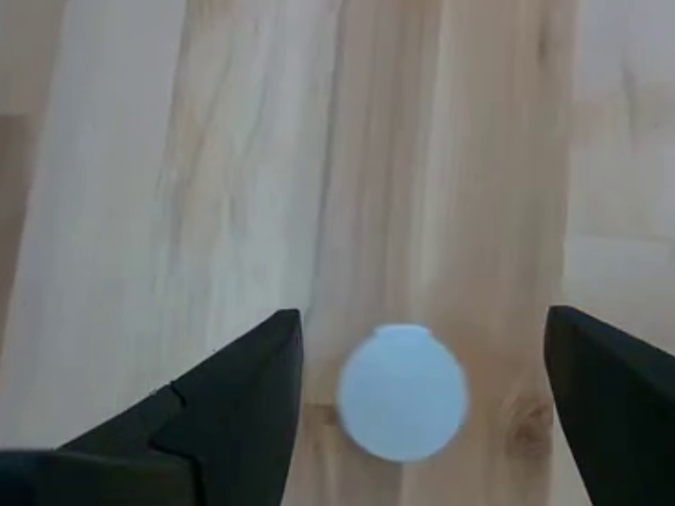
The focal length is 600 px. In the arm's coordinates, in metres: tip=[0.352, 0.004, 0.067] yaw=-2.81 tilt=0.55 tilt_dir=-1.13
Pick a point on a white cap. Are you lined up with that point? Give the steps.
White cap: pixel (401, 385)
Where the gripper would land: (422, 338)
Error right in the picture ≈ -0.004 m
Error up in the picture ≈ -0.009 m
Picture right, in the arm's axes = (cos(yaw), sin(yaw)) = (cos(-2.81), sin(-2.81)) = (-0.946, -0.326)
Picture up, in the arm's axes = (-sin(yaw), cos(yaw)) = (0.326, -0.946)
Move = error right × picture right + error up × picture up = -0.004 × (-0.946, -0.326) + (-0.009) × (0.326, -0.946) = (0.001, 0.010) m
New position = tip + move = (0.352, 0.004) + (0.001, 0.010) = (0.353, 0.014) m
Length of the move = √(0.001² + 0.010²) = 0.010 m
Lined up (within 0.02 m)? 0.010 < 0.02, so yes
